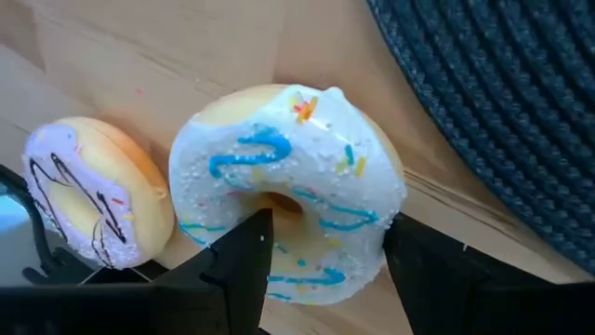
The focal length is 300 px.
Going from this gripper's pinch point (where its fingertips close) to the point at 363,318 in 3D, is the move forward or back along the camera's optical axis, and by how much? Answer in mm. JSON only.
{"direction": "forward", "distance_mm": 37}

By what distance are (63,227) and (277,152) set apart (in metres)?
0.149

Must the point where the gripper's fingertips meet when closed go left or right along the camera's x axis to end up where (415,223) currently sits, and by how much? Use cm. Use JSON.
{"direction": "right", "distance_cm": 2.3}

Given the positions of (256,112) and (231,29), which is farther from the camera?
(231,29)

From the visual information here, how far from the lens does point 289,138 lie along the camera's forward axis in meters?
0.082

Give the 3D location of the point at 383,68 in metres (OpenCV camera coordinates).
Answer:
(0.025, -0.030, 0.091)

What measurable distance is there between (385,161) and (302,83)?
40 millimetres

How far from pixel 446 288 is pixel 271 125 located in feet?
0.190

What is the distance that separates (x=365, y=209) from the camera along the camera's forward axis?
0.089m

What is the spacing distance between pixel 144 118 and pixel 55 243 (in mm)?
139

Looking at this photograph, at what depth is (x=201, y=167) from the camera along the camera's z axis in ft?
0.312

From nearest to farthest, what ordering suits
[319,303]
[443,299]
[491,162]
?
[443,299] < [491,162] < [319,303]

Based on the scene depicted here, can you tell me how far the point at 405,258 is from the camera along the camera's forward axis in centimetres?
8.6

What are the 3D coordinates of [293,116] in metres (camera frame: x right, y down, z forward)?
(-0.002, -0.014, 0.081)

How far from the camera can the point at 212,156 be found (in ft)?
0.301

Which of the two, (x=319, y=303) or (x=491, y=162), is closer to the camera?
(x=491, y=162)

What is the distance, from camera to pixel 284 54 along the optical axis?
10.1cm

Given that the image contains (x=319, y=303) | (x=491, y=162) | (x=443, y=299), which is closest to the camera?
(x=443, y=299)

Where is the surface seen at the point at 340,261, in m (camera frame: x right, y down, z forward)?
(0.013, 0.031, 0.101)

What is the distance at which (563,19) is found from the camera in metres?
0.070

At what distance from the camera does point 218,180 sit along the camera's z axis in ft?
0.312

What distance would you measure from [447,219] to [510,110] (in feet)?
0.135

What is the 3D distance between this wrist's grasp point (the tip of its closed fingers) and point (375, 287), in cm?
4.7

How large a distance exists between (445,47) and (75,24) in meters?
0.151

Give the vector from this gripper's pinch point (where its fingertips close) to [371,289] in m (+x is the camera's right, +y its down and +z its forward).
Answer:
(0.021, 0.036, 0.026)

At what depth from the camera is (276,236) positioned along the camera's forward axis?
107 mm

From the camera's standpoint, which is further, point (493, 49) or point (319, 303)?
point (319, 303)
